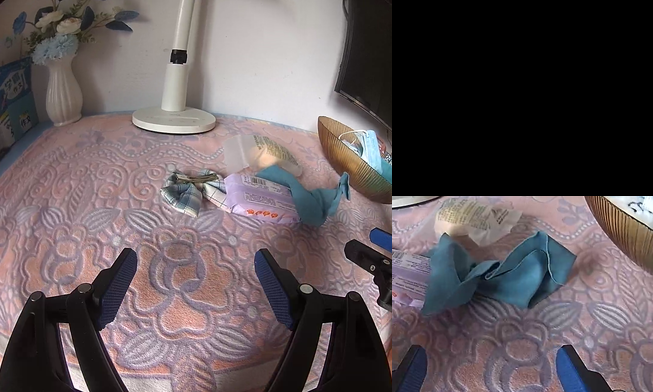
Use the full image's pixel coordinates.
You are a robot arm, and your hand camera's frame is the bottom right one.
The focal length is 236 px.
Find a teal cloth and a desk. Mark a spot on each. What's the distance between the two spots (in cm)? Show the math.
Teal cloth: pixel (501, 274), depth ≈ 16.8 cm
Desk: pixel (620, 342), depth ≈ 15.0 cm
Offset in the image plane ≈ 10.1 cm
Depth offset = 16.8 − 15.0 = 1.8 cm
Total distance = √(offset in the image plane² + depth offset²) = √(10.1² + 1.8²) = 10.3 cm
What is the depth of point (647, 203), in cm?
16.5
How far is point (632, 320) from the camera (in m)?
0.163
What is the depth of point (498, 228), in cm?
22.6
